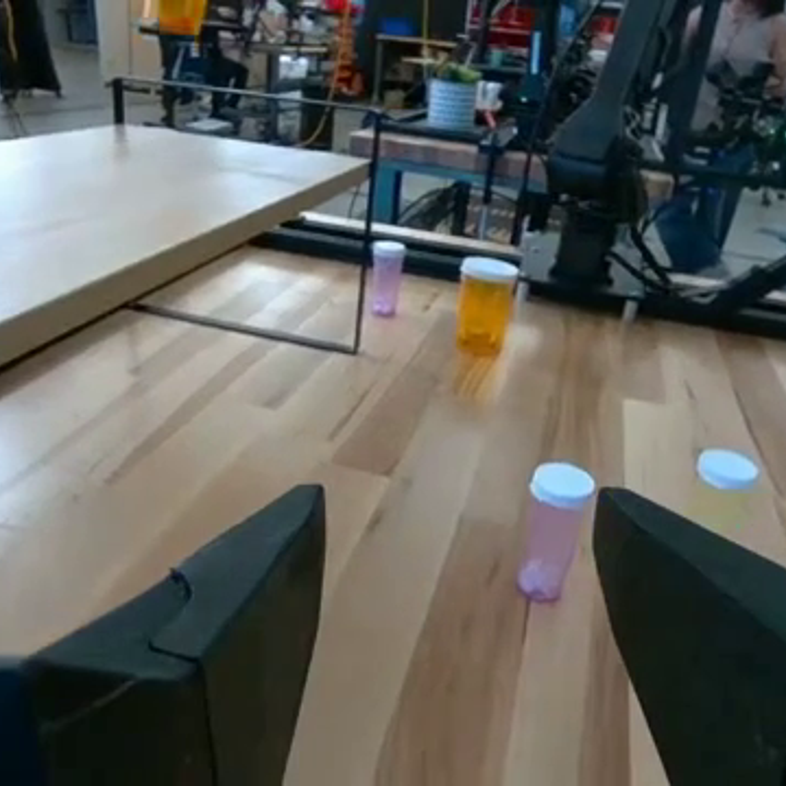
1. What is the fingertip distance to the pale yellow bottle @ (725, 470)? No need to be exact.
26 cm
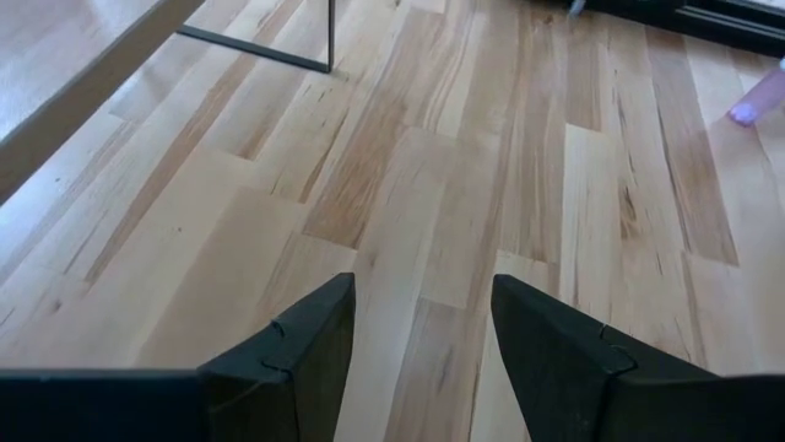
2. What is the fingertip distance to the pink bottle @ (764, 97)? No need to be exact.
42 cm
